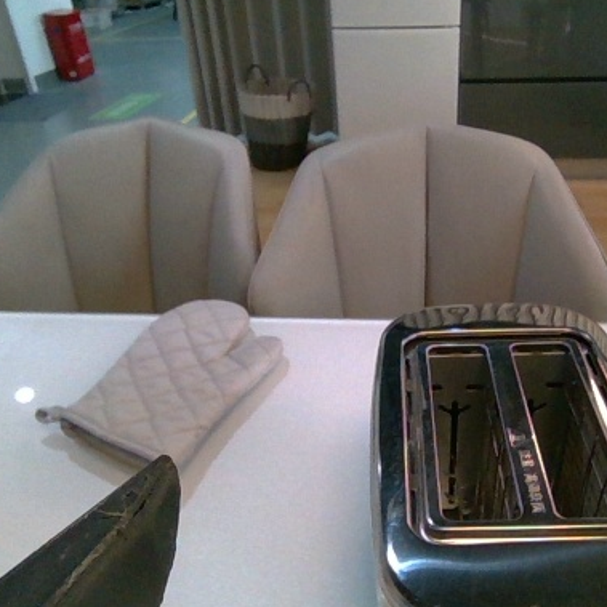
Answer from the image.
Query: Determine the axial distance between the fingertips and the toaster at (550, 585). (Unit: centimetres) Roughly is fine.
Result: Roughly 10 centimetres.
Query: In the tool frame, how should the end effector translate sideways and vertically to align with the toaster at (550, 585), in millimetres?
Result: The gripper should go 58 millimetres right and 148 millimetres down.
